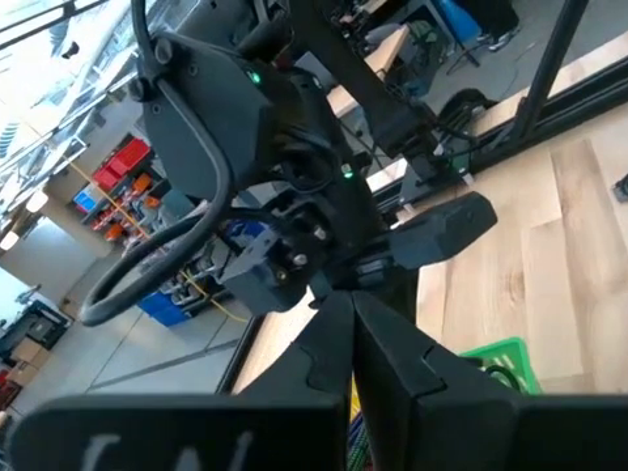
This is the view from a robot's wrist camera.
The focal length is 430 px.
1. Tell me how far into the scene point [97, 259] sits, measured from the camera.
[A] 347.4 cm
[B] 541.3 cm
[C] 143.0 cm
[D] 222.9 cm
[B]
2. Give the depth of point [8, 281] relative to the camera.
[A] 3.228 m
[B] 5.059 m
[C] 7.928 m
[B]
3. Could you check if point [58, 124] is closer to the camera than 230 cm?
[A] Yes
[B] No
[B]
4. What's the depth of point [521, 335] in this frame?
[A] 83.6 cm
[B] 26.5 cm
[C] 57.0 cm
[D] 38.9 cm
[D]
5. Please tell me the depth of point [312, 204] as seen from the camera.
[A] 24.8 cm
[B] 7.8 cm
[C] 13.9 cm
[A]
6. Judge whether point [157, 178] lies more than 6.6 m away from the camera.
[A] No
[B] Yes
[A]
